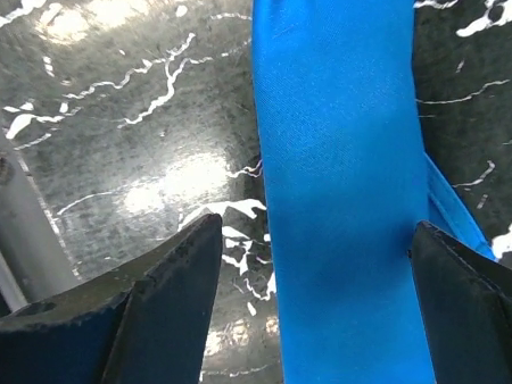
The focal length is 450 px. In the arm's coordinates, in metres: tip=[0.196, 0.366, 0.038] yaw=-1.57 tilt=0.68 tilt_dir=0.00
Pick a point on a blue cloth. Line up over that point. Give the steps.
Blue cloth: at (351, 177)
Going straight down, the gripper lands at: (311, 227)
Offset right in the picture ~ 0.013 m
Offset up in the picture ~ 0.018 m
Picture right, in the arm's axes = (cos(yaw), sin(yaw)) = (cos(-1.57), sin(-1.57)) = (0.001, -1.000)
Picture up, in the arm's axes = (-sin(yaw), cos(yaw)) = (1.000, 0.001)
Move = offset right * picture right + offset up * picture up = 0.013 * (0.001, -1.000) + 0.018 * (1.000, 0.001) = (0.018, -0.013) m
Goal = tip + move = (0.196, 0.366) + (0.018, -0.013) = (0.214, 0.353) m
Length of the move = sqrt(0.018**2 + (-0.013)**2) = 0.022 m
Lined up to begin with (within 0.02 m)? 0.022 >= 0.02, so no
